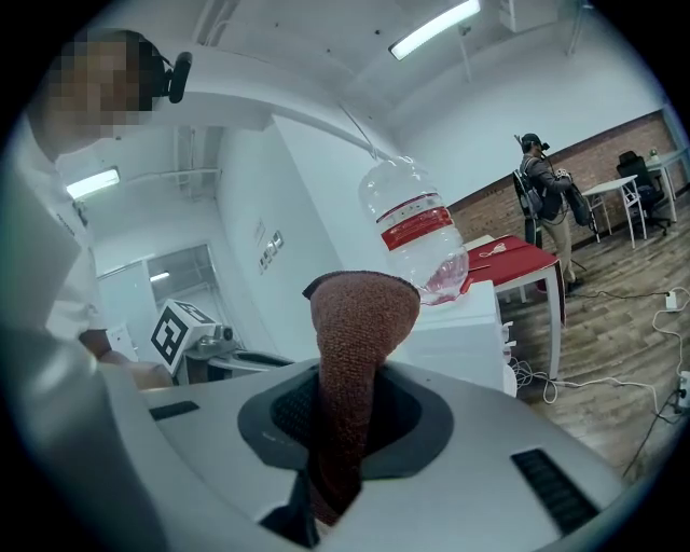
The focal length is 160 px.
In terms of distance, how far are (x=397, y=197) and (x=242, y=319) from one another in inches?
88.32

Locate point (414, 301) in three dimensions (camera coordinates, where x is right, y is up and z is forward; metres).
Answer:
(0.040, -0.015, 0.096)

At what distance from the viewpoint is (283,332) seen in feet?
4.71

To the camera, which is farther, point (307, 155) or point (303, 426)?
point (307, 155)

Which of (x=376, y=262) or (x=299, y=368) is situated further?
(x=376, y=262)

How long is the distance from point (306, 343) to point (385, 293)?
122.4 cm

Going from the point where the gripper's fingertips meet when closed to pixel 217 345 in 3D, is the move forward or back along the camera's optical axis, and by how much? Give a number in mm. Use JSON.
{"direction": "forward", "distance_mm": 70}

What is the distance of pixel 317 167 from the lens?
2.522ft

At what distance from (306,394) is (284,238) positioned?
96.1 cm

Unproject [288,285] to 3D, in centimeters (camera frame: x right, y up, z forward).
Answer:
(-40.6, -4.9, 104.6)

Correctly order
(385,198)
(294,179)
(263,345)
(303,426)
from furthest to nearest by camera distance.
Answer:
(263,345) → (294,179) → (385,198) → (303,426)

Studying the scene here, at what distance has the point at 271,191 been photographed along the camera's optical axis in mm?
869

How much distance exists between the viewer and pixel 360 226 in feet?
2.69

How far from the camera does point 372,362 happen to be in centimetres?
8.1

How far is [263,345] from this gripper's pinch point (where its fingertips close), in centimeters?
228.8

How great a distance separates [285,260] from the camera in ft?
3.19

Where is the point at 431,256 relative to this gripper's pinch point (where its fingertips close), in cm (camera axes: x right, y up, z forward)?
(22.2, 11.0, 29.0)

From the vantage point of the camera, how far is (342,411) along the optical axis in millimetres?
73

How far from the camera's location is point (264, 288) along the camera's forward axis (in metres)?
1.38

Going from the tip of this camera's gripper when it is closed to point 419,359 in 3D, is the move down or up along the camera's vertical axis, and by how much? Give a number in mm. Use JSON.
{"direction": "down", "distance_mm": 192}

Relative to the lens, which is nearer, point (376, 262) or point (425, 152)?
point (376, 262)

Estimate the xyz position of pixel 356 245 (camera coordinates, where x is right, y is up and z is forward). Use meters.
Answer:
(0.033, 0.153, 0.755)

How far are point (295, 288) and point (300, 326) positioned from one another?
0.32m

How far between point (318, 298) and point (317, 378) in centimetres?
4.7

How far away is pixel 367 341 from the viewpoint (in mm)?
83

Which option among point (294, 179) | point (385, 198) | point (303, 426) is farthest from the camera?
point (294, 179)

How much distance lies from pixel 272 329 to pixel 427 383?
1.87 metres
